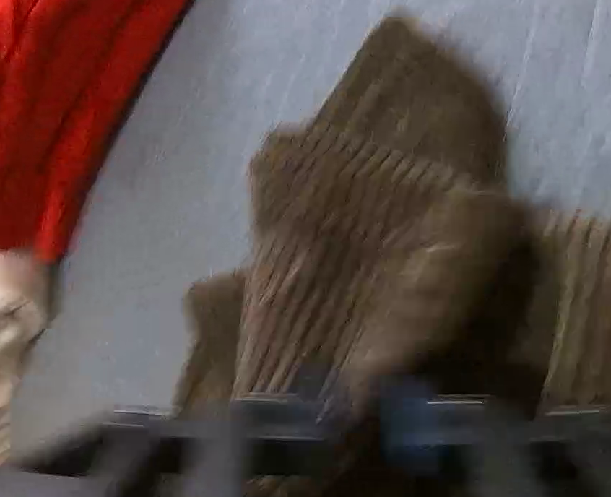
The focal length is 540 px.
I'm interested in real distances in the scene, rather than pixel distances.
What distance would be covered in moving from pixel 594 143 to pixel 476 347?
4.27 inches

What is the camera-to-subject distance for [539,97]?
0.219m

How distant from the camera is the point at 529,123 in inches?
8.68

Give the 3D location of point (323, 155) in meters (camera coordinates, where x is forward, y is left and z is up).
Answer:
(0.188, -0.006, 0.033)

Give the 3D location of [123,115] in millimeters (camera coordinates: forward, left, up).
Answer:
(690, 250, 178)

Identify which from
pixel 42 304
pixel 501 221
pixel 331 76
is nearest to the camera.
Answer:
pixel 501 221

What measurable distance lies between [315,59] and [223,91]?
0.422ft

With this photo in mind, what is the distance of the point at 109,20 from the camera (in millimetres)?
555

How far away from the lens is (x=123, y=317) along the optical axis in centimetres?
56.0

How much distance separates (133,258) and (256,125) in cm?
23.9

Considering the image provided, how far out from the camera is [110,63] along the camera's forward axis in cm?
60.5

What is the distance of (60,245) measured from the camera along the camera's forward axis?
77.6 cm

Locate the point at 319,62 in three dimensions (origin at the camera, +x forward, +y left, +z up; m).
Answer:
(0.355, -0.008, 0.127)

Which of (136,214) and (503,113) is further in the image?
(136,214)

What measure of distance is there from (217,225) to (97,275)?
31.0 centimetres

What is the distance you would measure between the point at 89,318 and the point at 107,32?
354 mm

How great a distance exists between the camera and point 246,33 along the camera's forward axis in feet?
1.484

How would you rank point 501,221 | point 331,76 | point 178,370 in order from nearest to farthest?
point 501,221
point 331,76
point 178,370

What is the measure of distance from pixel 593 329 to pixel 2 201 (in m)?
0.748

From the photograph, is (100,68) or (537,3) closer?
(537,3)

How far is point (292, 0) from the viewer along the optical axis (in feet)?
1.312

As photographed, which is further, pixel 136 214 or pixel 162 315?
pixel 136 214

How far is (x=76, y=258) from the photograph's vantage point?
0.754 m
